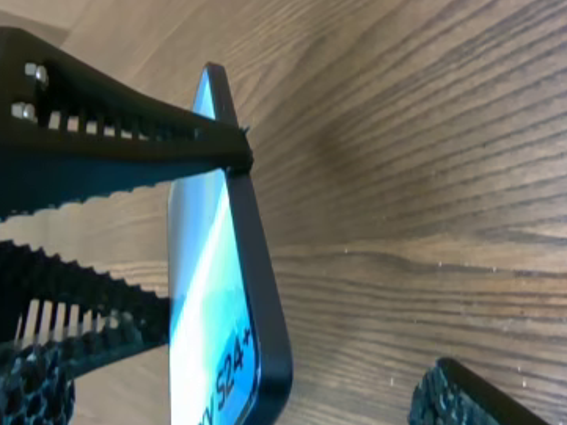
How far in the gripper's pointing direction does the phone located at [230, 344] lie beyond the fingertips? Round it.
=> 0.02 m along the approach axis.
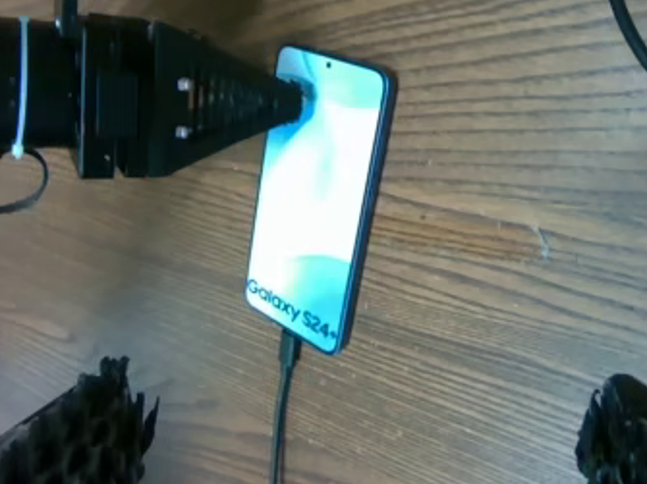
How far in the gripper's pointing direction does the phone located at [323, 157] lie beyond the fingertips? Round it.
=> 0.23 m along the approach axis.
